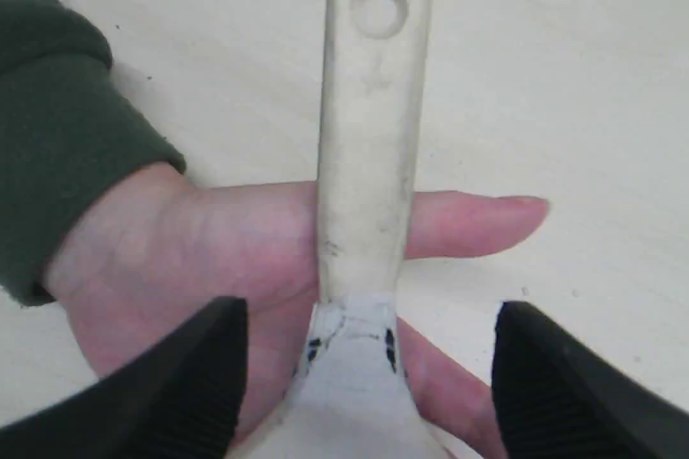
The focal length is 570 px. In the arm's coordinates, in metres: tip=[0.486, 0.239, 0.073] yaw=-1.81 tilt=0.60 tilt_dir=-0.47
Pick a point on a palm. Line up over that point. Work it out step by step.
Palm: pixel (209, 241)
Going straight down, the gripper lands at: (326, 335)
Gap right in the picture ≈ -0.037 m
Gap up in the picture ≈ 0.022 m
Picture right, in the arm's axes = (cos(yaw), sin(yaw)) = (cos(-1.81), sin(-1.81)) = (-0.237, -0.972)
Picture up, in the arm's axes = (-sin(yaw), cos(yaw)) = (0.972, -0.237)
Move = gap right × picture right + gap up × picture up = -0.037 × (-0.237, -0.972) + 0.022 × (0.972, -0.237) = (0.030, 0.031) m
Target = tip + move = (0.486, 0.239) + (0.030, 0.031) = (0.516, 0.270) m
Distance to move = √(0.030² + 0.031²) = 0.043 m
Already lined up (within 0.02 m)? 0.043 ≥ 0.02, so no
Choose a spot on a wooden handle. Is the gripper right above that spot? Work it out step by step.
Wooden handle: pixel (366, 159)
Going straight down, the gripper lands at: (326, 335)
Gap right in the picture ≈ -0.003 m
Gap up in the picture ≈ 0.037 m
Picture right, in the arm's axes = (cos(yaw), sin(yaw)) = (cos(-1.81), sin(-1.81)) = (-0.237, -0.972)
Picture up, in the arm's axes = (-sin(yaw), cos(yaw)) = (0.972, -0.237)
Move = gap right × picture right + gap up × picture up = -0.003 × (-0.237, -0.972) + 0.037 × (0.972, -0.237) = (0.037, -0.006) m
Target = tip + move = (0.486, 0.239) + (0.037, -0.006) = (0.523, 0.233) m
Distance to move = √(0.037² + (-0.006)²) = 0.037 m
Lined up (within 0.02 m)? 0.037 ≥ 0.02, so no
